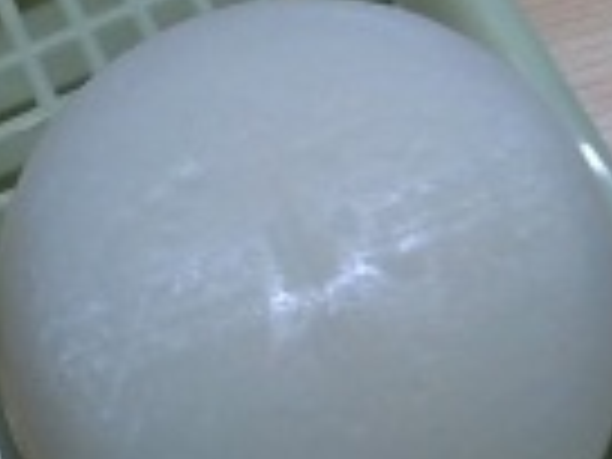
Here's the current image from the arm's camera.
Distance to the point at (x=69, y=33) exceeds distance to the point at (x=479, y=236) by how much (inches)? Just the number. 2.4
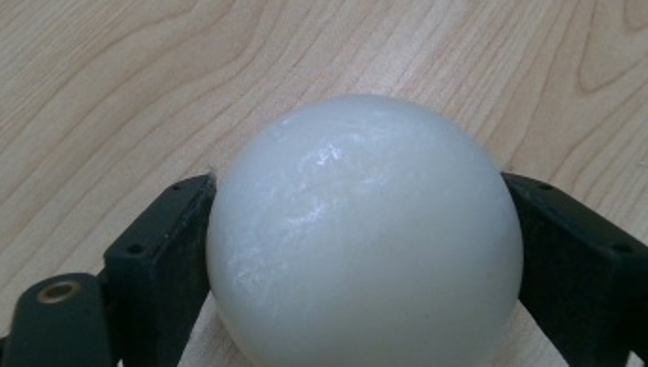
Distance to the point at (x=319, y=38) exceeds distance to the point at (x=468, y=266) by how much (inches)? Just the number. 2.2
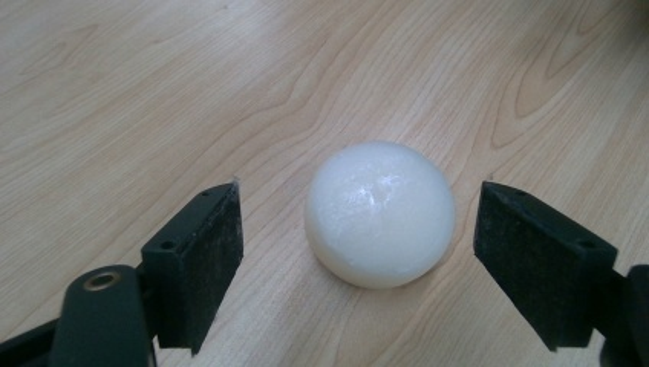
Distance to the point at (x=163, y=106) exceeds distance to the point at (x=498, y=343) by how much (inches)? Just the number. 2.5
